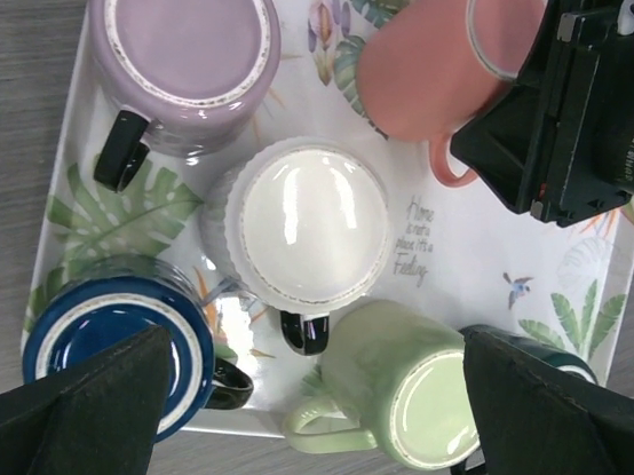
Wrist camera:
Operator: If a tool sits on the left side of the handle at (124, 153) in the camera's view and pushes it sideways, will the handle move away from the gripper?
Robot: No.
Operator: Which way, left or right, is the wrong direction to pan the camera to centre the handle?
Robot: Right.
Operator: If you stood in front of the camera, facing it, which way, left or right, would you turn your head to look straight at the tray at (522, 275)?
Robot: Left.
